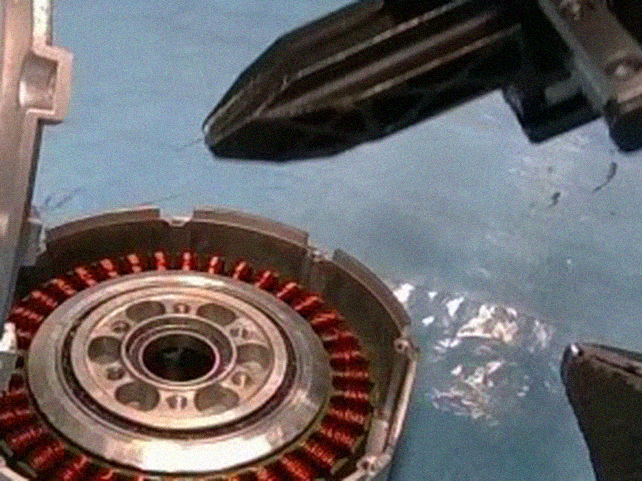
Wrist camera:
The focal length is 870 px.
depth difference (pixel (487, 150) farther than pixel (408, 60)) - 14.6 cm
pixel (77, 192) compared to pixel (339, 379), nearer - pixel (339, 379)
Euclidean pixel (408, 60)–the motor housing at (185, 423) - 8.9 cm
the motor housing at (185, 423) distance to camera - 14.4 cm
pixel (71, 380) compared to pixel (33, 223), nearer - pixel (33, 223)
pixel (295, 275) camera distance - 19.6 cm
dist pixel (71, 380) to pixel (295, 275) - 6.2 cm
